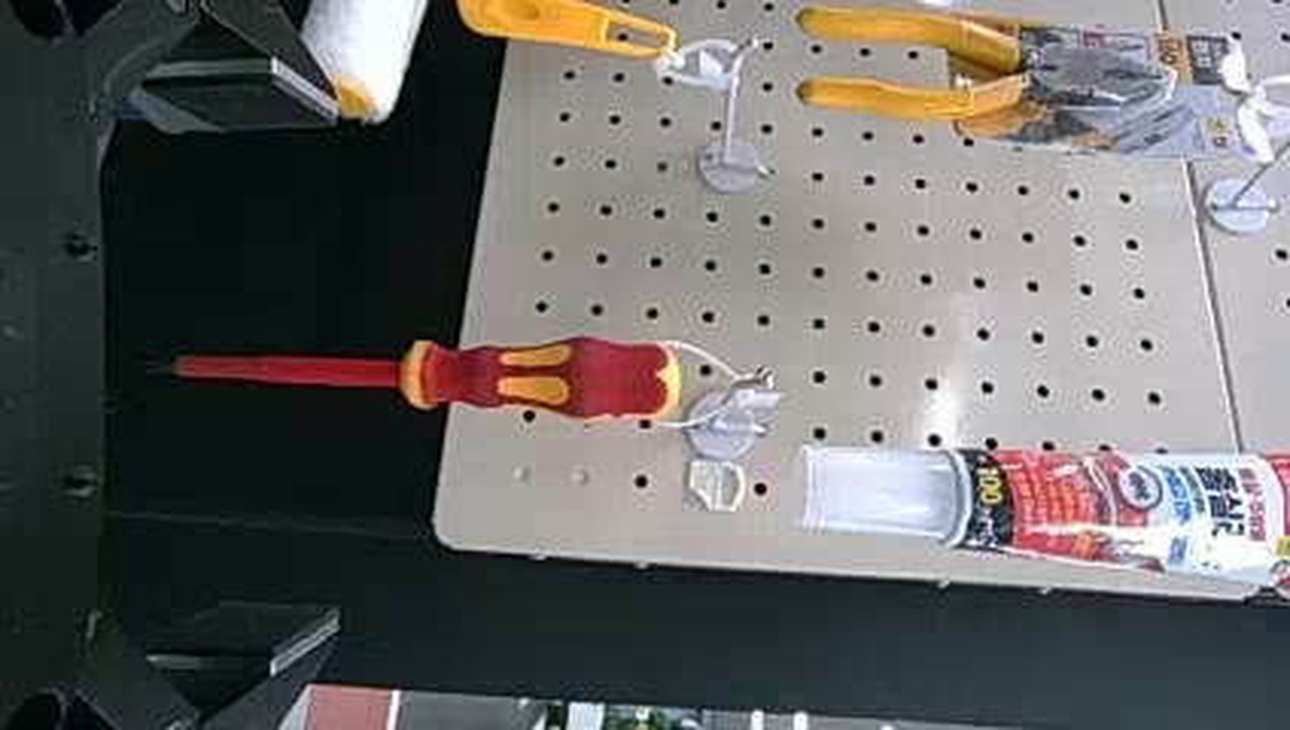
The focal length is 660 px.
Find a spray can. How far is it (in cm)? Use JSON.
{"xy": [1175, 512], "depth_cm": 22.5}
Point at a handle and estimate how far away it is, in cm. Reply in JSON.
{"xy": [588, 378], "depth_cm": 23.6}
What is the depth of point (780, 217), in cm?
36.5
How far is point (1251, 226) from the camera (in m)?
0.364
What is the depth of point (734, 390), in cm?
24.9
